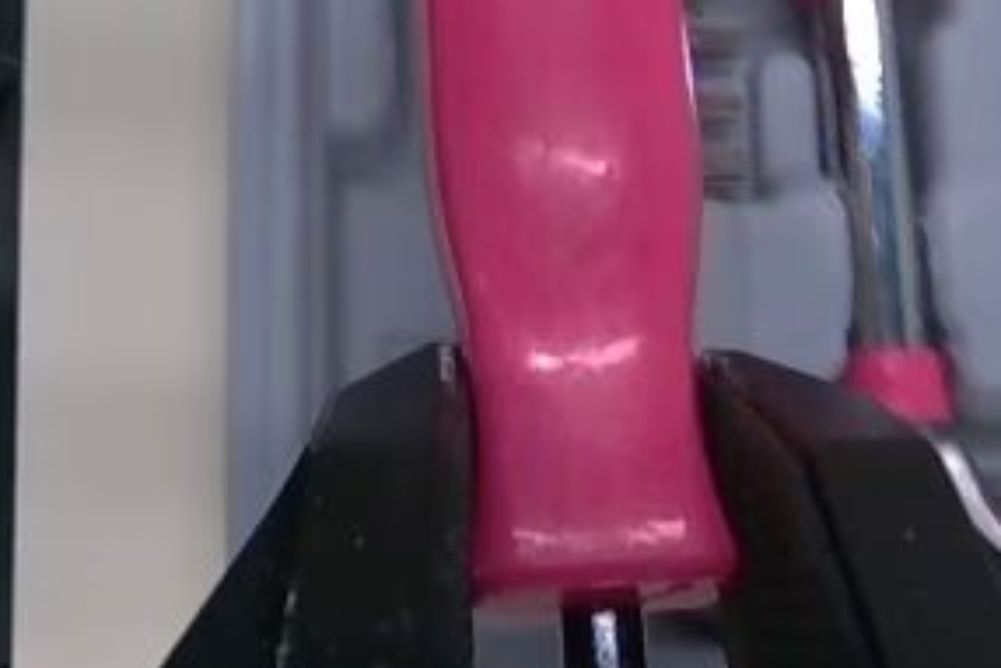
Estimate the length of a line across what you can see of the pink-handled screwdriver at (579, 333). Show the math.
Real size ≈ 1.6 cm
Edges: (464, 344), (690, 323)
Size in pixels = sqrt((690 - 464)^2 + (344 - 323)^2) = 227 px
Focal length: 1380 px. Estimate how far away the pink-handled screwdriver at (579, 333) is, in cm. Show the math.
Distance = focal length * real size / size in pixels = 1380 * 1.6 / 227 = 9.7 cm
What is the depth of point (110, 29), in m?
0.172
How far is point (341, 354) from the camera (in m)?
0.154
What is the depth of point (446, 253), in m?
0.100
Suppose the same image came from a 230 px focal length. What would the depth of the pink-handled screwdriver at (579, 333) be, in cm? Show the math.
Distance = focal length * real size / size in pixels = 230 * 1.6 / 227 = 1.6 cm
